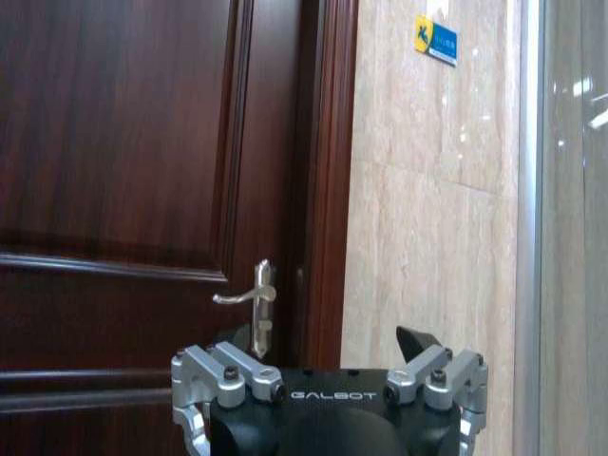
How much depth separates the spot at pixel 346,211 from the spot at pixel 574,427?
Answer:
23.1 cm
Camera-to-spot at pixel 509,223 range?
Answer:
75.6 cm
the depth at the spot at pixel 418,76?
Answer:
67.2 cm
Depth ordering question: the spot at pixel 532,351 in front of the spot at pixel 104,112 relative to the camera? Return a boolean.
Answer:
False
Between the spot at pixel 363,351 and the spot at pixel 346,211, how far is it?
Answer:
20.2 cm
